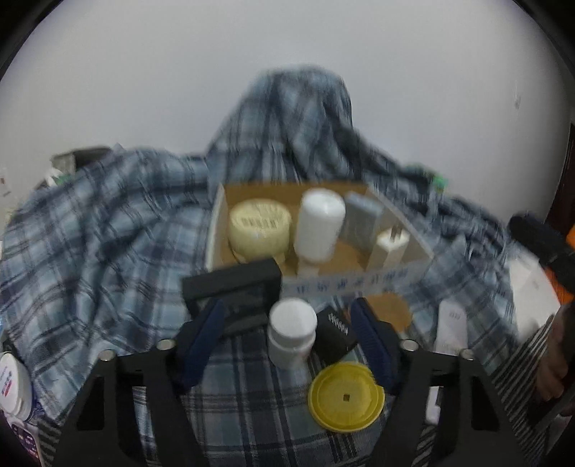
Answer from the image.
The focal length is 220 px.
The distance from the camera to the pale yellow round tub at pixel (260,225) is 8.9 inches.
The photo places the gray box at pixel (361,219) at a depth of 9.9 inches.
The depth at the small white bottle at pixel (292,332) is 4.9 inches.
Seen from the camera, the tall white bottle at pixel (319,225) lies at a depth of 7.2 inches.
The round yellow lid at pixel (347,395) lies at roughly 5.2 inches from the camera.
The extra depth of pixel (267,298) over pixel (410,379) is 4.3 inches.
